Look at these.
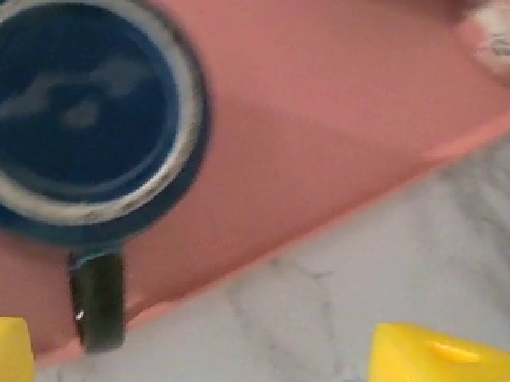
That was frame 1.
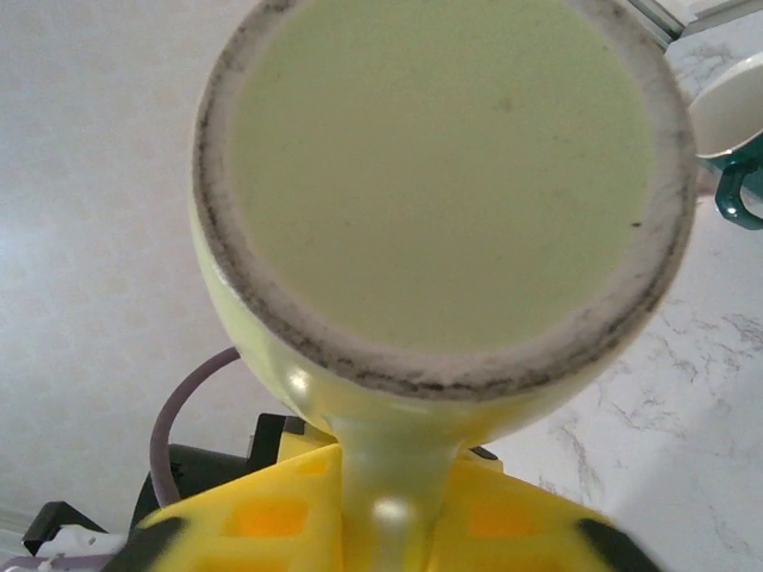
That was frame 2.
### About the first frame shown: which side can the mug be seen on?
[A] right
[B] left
B

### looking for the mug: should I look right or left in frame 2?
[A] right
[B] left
A

